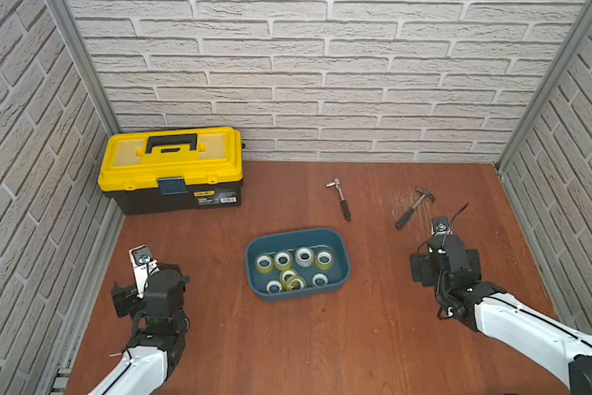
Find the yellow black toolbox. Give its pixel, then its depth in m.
(147, 171), 0.988 m
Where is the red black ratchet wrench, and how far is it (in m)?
(346, 209), 1.110 m
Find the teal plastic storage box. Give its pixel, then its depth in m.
(284, 265), 0.978 m
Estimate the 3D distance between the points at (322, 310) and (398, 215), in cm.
36.4
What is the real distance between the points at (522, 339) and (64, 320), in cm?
96.5
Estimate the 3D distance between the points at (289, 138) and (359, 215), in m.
0.321
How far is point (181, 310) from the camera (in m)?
0.700
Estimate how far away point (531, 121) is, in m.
1.105
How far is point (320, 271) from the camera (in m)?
0.993
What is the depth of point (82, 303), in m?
0.983
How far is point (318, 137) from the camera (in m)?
1.196
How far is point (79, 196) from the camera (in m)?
1.004
